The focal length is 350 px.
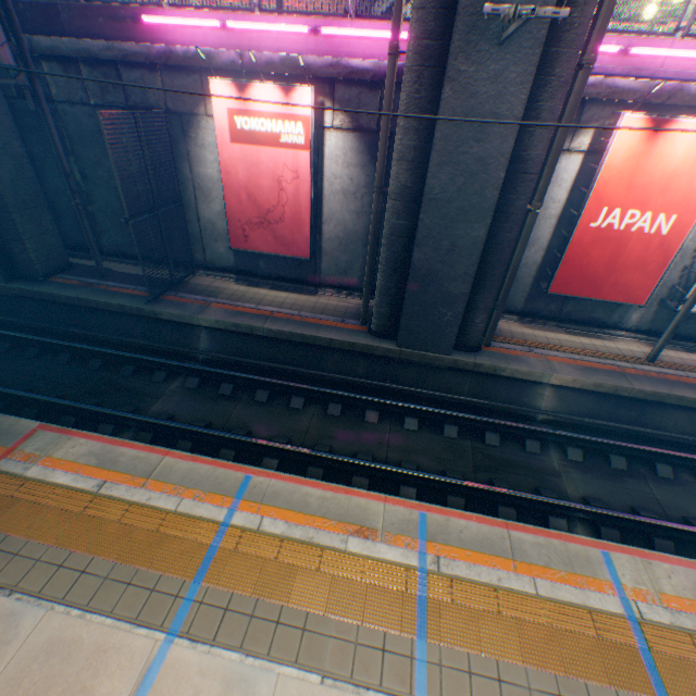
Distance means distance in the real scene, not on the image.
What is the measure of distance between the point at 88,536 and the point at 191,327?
6.57 meters

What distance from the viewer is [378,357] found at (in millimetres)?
10000

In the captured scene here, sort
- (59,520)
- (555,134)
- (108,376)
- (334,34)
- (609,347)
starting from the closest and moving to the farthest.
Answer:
(59,520) < (555,134) < (334,34) < (108,376) < (609,347)

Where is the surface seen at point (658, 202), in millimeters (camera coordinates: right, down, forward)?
(7521, -3517, 8430)

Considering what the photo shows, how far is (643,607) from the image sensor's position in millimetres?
4863

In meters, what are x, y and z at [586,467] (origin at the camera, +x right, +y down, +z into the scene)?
(5.70, 2.84, 8.30)

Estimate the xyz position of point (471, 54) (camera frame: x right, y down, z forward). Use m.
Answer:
(2.14, -5.09, 6.04)

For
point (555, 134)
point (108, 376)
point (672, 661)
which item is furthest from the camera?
point (108, 376)

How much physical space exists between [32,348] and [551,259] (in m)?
15.5

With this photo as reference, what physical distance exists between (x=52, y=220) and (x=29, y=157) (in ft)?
7.41

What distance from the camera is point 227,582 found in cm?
475

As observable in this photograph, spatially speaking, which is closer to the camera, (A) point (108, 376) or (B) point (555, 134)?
(B) point (555, 134)

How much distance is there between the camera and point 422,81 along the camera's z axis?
21.9 ft

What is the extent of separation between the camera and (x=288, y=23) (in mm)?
8602

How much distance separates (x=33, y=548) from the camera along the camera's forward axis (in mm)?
4930

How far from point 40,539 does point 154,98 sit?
35.8ft

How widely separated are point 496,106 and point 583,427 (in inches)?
325

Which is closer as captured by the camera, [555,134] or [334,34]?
[555,134]

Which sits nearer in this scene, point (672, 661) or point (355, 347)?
point (672, 661)

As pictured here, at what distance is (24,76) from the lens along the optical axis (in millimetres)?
8555

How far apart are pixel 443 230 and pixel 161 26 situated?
918 cm

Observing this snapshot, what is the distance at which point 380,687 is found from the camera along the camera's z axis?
400 centimetres

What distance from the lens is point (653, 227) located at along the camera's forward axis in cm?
873
